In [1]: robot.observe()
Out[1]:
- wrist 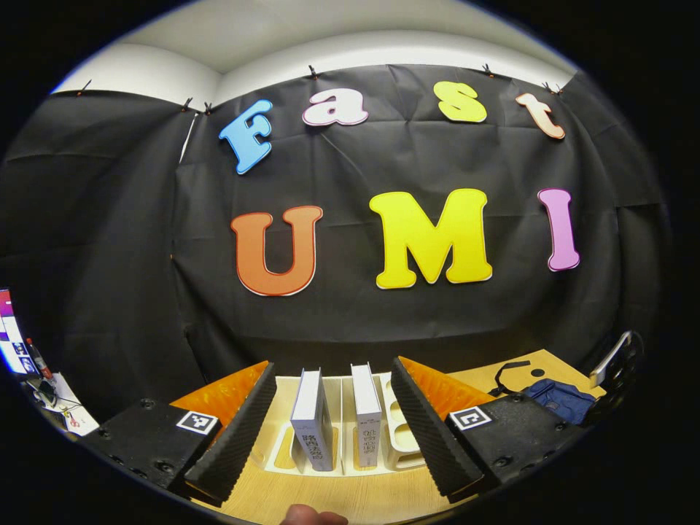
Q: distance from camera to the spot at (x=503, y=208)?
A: Looking through the camera, the spot at (x=503, y=208) is about 23.1 in away.
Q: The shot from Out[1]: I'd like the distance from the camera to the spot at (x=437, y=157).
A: The camera's distance to the spot at (x=437, y=157) comes out to 24.9 in.
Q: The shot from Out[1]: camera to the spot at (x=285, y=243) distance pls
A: The z-distance from the camera to the spot at (x=285, y=243) is 27.4 in.
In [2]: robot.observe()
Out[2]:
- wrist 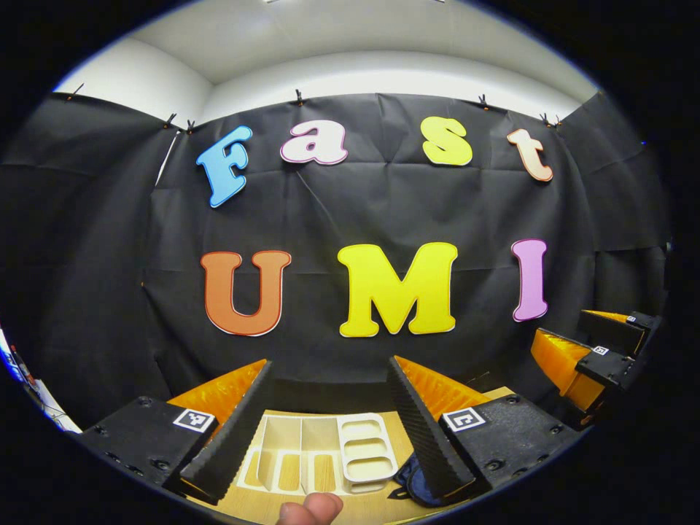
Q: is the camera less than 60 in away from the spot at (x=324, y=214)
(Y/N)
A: Y
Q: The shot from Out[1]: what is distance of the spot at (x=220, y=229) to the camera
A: From where the picture was taken, the spot at (x=220, y=229) is about 28.6 in away.
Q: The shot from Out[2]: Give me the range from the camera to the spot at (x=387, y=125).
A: Along the camera's viewing axis, the spot at (x=387, y=125) is 28.6 in out.
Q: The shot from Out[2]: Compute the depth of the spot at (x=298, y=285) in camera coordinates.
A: The spot at (x=298, y=285) sits 26.5 in from the camera.
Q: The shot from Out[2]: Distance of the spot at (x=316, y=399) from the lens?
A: The image puts the spot at (x=316, y=399) at a depth of 23.8 in.
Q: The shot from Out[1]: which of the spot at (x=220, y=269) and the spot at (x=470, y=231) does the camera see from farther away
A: Of the spot at (x=220, y=269) and the spot at (x=470, y=231), the one sitting further away is the spot at (x=220, y=269).
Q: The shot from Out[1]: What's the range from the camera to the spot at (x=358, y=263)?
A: In camera coordinates, the spot at (x=358, y=263) has a depth of 25.8 in.
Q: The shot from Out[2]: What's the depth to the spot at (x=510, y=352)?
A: The estimated depth of the spot at (x=510, y=352) from the camera is 23.6 in.
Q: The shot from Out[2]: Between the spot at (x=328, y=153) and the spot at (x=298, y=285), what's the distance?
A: The distance separating the spot at (x=328, y=153) and the spot at (x=298, y=285) is roughly 20.5 in.
